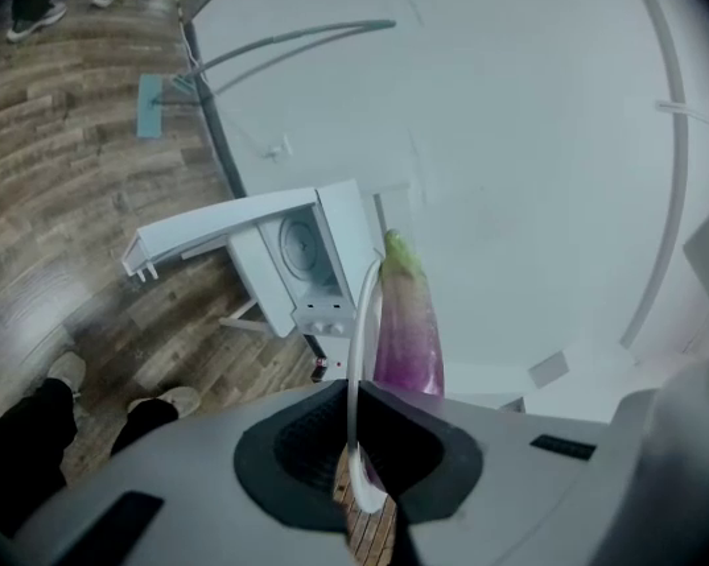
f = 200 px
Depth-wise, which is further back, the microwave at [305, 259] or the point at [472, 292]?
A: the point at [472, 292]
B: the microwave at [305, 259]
A
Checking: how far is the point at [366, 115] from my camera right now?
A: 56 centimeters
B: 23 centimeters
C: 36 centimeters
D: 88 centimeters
A
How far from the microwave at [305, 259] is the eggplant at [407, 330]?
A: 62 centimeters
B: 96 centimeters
A
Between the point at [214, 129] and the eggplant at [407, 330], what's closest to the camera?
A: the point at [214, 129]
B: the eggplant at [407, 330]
B
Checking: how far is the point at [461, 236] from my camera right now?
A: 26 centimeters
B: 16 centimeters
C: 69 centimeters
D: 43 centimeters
C
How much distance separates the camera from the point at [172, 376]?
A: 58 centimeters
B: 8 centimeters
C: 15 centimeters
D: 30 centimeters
A
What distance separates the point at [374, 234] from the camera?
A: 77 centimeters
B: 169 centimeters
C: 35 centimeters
A
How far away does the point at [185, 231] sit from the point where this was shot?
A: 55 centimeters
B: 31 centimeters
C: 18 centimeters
C
